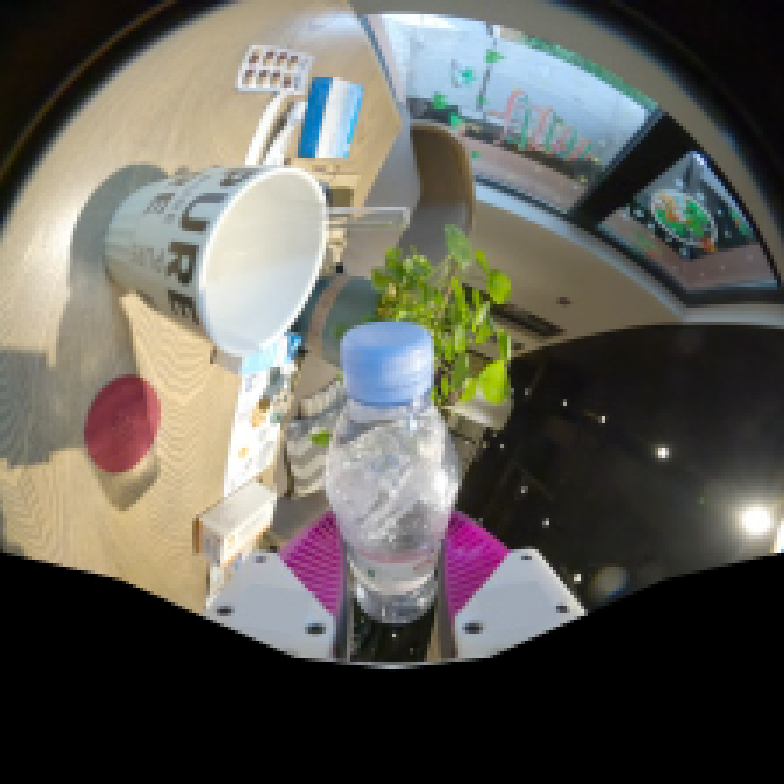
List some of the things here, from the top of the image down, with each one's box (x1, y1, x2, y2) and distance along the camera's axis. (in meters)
- brown chair: [399, 119, 476, 262], 1.043 m
- white bucket: [105, 168, 326, 357], 0.089 m
- gray chevron pillow: [284, 392, 346, 497], 1.199 m
- small white box: [196, 480, 276, 567], 0.325 m

